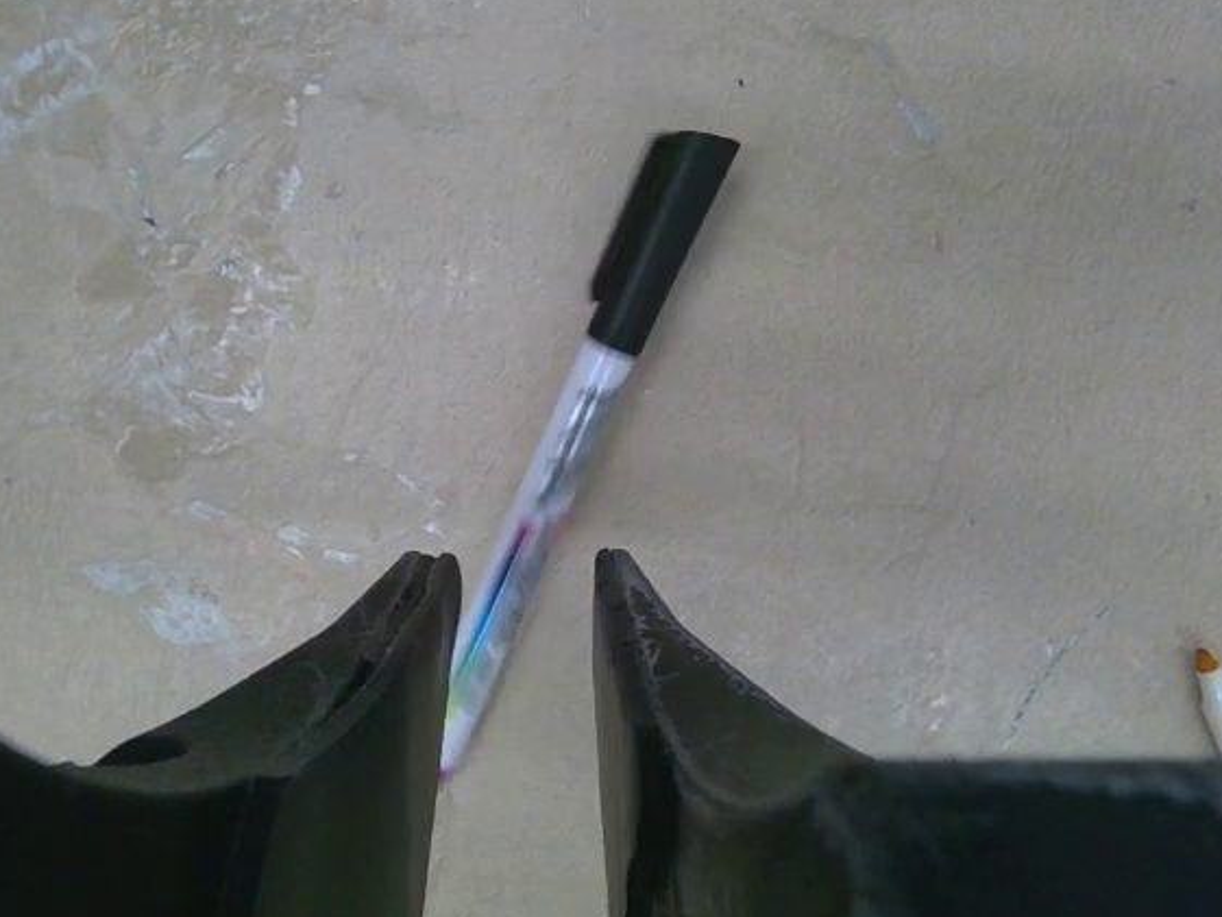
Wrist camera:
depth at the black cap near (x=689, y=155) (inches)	6.8
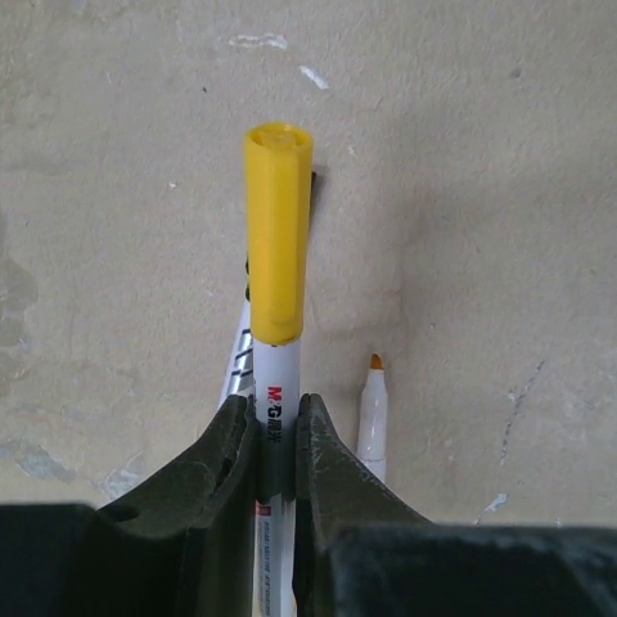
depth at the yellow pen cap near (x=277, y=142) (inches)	3.8
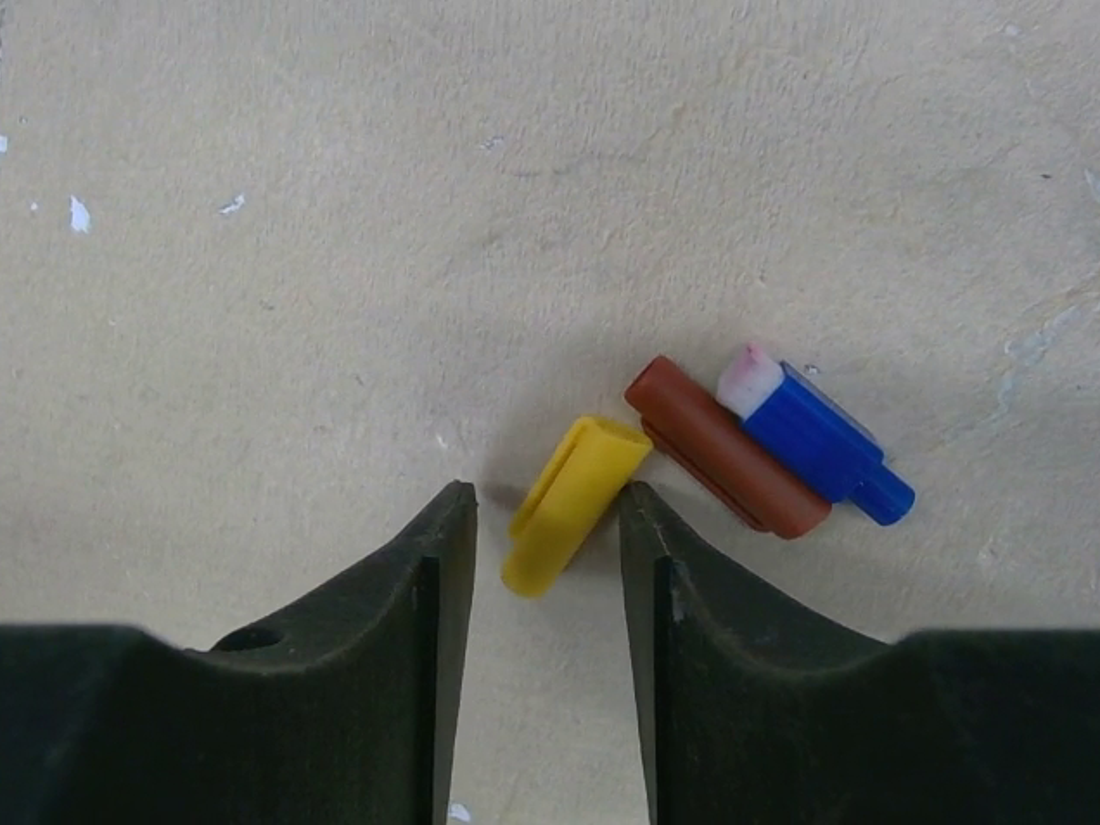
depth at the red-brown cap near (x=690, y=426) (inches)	5.4
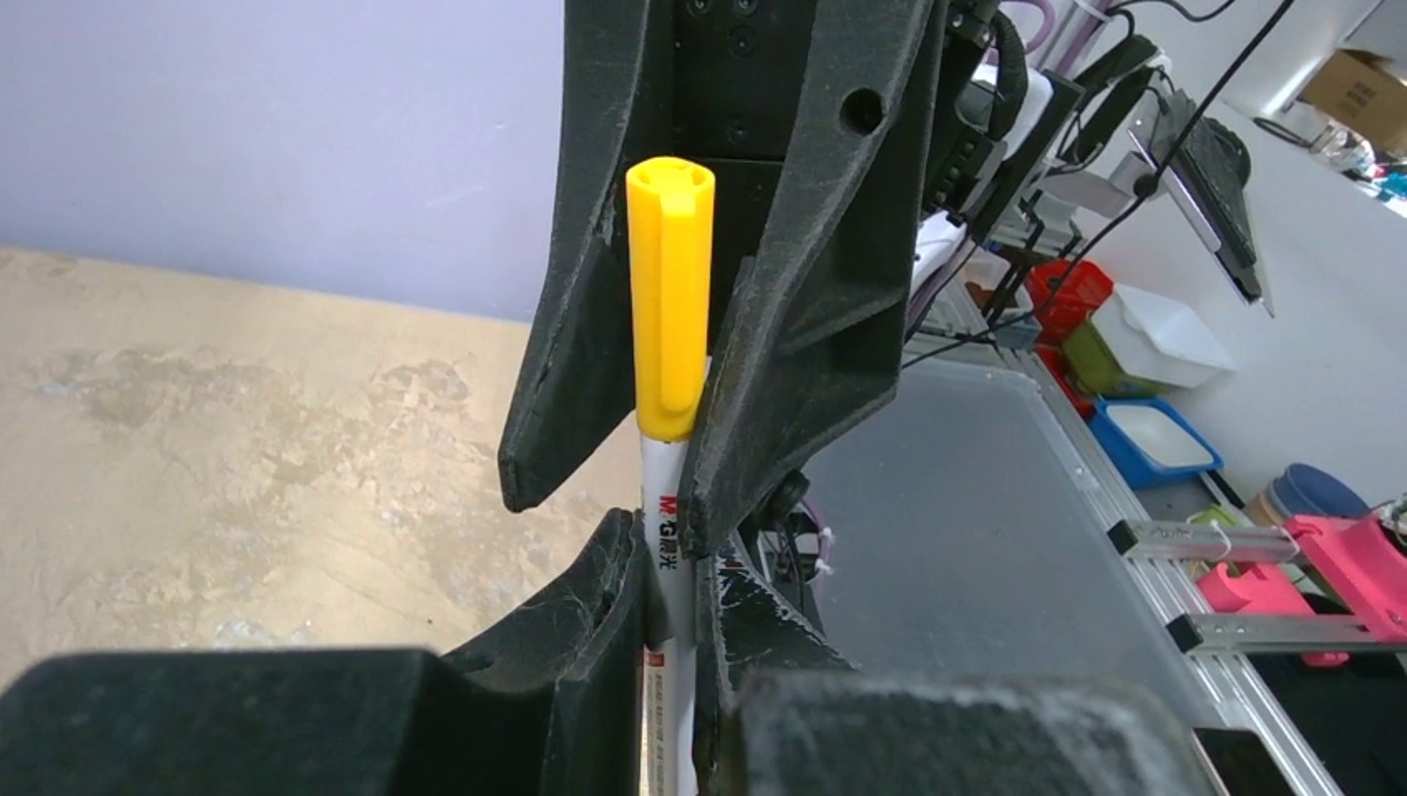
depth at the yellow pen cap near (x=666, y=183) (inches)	3.7
